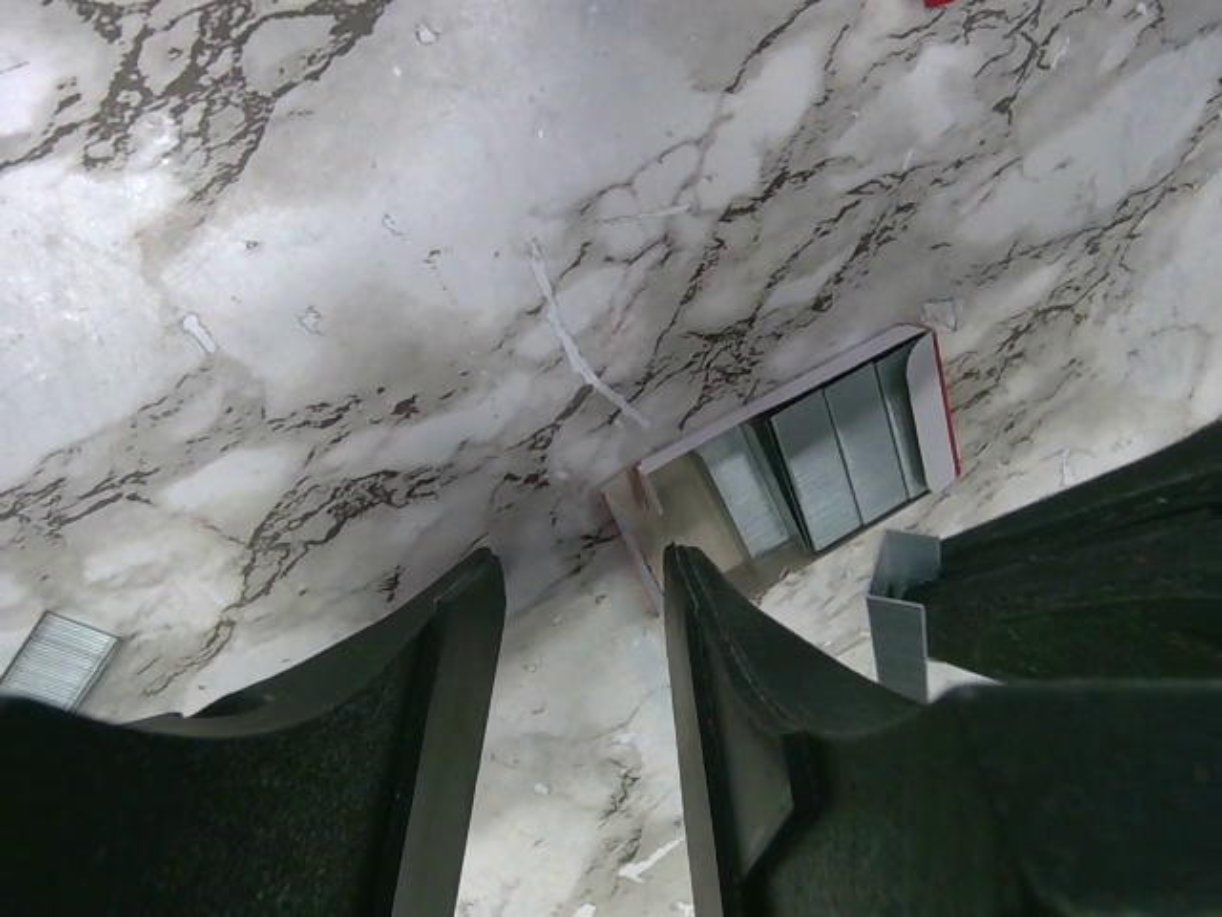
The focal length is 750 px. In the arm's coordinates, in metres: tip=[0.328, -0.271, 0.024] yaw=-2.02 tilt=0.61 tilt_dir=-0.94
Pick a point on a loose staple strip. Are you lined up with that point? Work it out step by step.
Loose staple strip: pixel (62, 654)
Going straight down, the gripper lands at: (571, 545)
Error right in the picture ≈ -0.093 m
Error up in the picture ≈ -0.007 m
Picture right, in the arm's axes = (cos(yaw), sin(yaw)) = (cos(-2.02), sin(-2.02)) = (-0.434, -0.901)
Picture up, in the arm's axes = (-sin(yaw), cos(yaw)) = (0.901, -0.434)
Move = error right × picture right + error up × picture up = -0.093 × (-0.434, -0.901) + (-0.007) × (0.901, -0.434) = (0.034, 0.087) m
Target = tip + move = (0.328, -0.271) + (0.034, 0.087) = (0.362, -0.184) m
Distance to move = √(0.034² + 0.087²) = 0.093 m
Lined up (within 0.02 m)? 0.093 ≥ 0.02, so no
